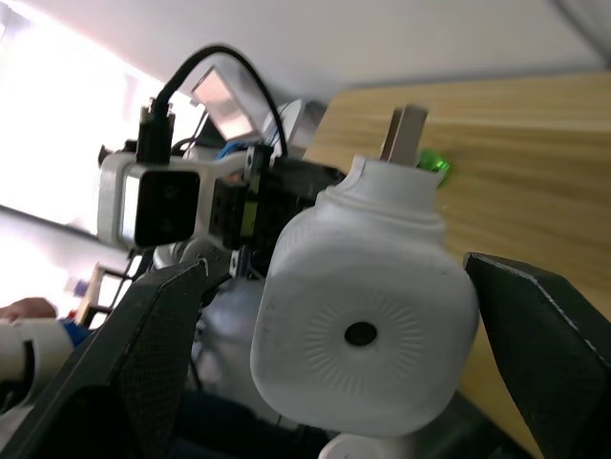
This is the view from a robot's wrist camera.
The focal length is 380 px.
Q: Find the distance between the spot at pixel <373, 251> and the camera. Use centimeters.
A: It's 8.4 centimeters away.
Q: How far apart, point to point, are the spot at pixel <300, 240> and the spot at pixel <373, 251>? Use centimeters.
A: That's roughly 1.8 centimeters.
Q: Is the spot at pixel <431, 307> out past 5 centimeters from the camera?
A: Yes.
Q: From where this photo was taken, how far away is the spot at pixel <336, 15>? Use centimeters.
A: About 47.6 centimeters.
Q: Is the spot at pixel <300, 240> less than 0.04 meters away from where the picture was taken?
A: No.
